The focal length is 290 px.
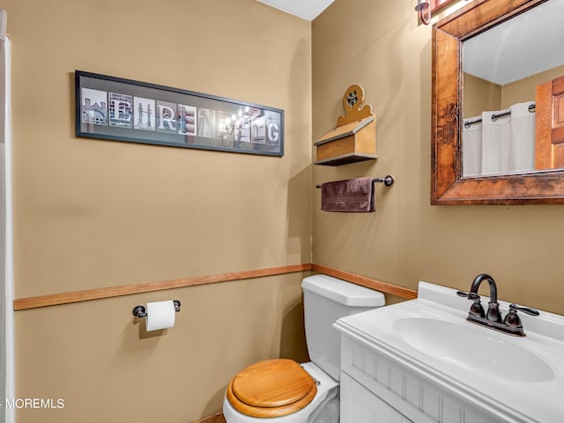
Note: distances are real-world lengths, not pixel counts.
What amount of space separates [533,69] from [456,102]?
0.24 m

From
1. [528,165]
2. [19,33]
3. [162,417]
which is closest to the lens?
[528,165]

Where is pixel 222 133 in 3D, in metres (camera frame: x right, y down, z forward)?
(-0.33, -0.44, 1.64)

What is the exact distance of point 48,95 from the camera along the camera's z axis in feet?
4.14

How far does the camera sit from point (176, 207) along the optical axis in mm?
1529

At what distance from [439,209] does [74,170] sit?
5.23ft

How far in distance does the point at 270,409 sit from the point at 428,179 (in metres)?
1.16

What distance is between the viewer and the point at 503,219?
1.02 m

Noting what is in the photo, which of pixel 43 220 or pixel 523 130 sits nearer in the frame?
pixel 523 130

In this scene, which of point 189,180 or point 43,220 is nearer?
point 43,220

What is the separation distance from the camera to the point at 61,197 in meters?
1.29

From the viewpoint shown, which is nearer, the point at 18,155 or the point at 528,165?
the point at 528,165

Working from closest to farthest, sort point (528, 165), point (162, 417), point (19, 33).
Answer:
point (528, 165) < point (19, 33) < point (162, 417)

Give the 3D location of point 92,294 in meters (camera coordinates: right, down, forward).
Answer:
(-0.87, 0.38, 1.35)

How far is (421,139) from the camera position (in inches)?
50.4

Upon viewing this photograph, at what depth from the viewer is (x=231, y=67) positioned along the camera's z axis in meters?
1.67

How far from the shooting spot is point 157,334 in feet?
4.90

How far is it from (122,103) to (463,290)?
1.69m

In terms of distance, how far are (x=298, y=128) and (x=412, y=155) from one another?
0.82 metres

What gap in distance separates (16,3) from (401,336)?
199 centimetres

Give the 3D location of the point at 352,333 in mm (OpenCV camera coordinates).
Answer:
(232, 402, 969)

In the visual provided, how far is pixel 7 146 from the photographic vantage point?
1.19m

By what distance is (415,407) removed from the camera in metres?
0.78
